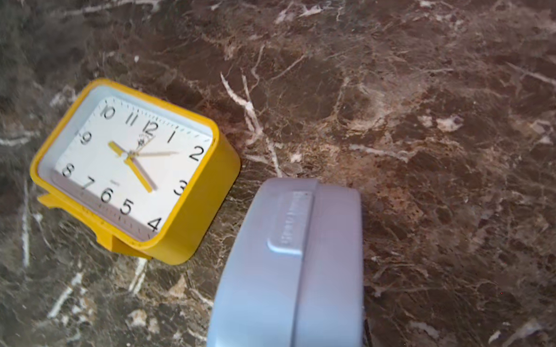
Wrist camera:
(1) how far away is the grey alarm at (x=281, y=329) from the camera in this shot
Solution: Approximately 7.2 cm.
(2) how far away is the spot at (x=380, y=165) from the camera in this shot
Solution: Approximately 22.8 cm.
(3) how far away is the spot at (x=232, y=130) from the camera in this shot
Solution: Approximately 27.2 cm.
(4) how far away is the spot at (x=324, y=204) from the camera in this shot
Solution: Approximately 10.0 cm.
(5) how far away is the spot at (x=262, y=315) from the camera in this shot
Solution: Approximately 7.4 cm.
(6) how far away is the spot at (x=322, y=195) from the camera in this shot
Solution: Approximately 10.4 cm.
